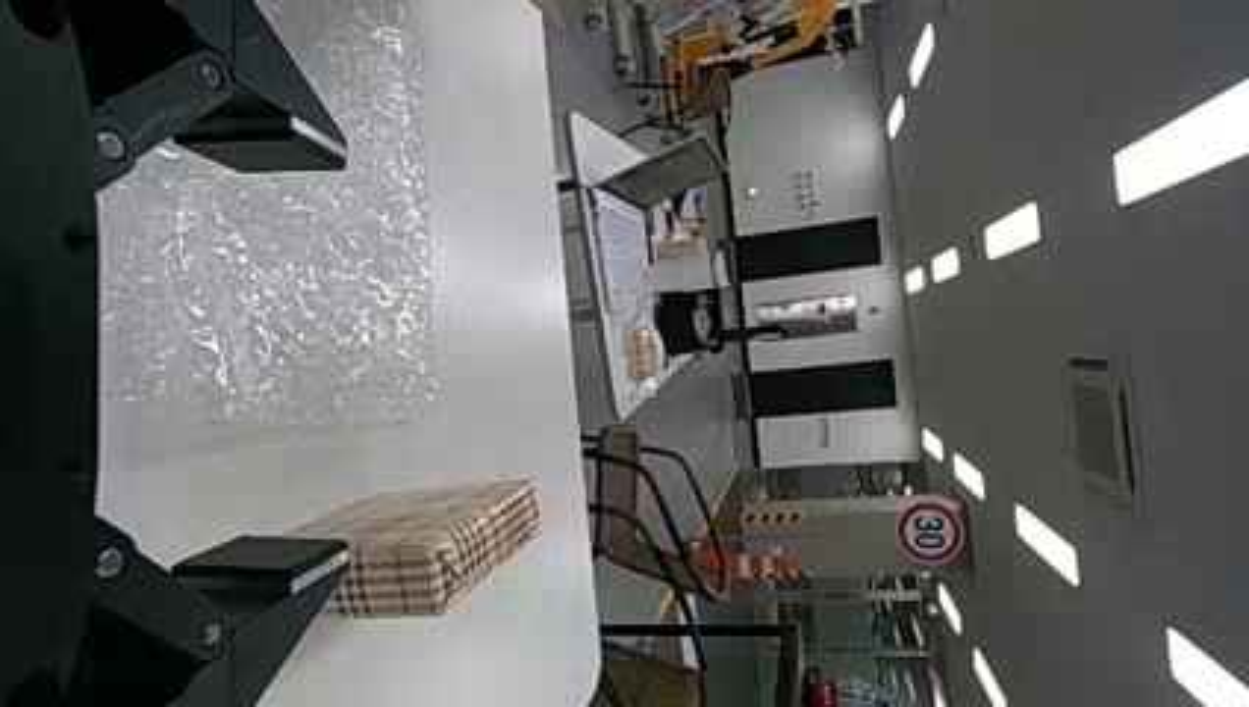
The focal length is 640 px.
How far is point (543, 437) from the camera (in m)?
0.631
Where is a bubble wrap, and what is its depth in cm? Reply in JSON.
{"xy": [278, 360], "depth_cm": 31.8}
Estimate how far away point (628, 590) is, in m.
3.892
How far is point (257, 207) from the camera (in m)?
0.317
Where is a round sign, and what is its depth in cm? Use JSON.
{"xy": [929, 522], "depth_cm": 458.4}
